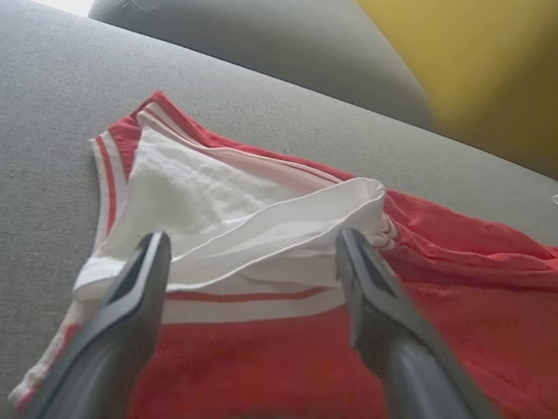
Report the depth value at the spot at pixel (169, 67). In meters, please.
approximately 0.346 m
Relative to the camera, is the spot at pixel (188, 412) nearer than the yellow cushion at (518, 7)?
yes
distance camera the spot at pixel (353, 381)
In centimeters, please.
approximately 17.9 cm
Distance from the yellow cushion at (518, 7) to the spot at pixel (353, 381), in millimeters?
approximately 728 mm
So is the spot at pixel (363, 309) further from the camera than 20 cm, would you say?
no
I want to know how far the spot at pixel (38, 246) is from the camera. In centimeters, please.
approximately 17.7 cm
